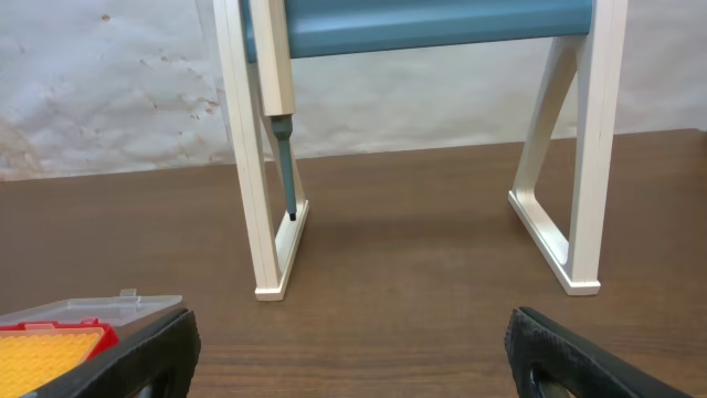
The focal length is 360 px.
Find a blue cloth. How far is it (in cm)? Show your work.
Pixel: (335, 27)
Opposite edges: (288, 29), (588, 29)
Size in the image = 588 − 288 = 300 px
True size ≈ 21.8 cm
Distance = focal length × true size ÷ size in the image = 360 × 21.8 ÷ 300 = 26.2 cm
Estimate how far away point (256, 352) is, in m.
0.293
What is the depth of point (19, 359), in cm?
23.9
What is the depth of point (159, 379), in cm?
8.1
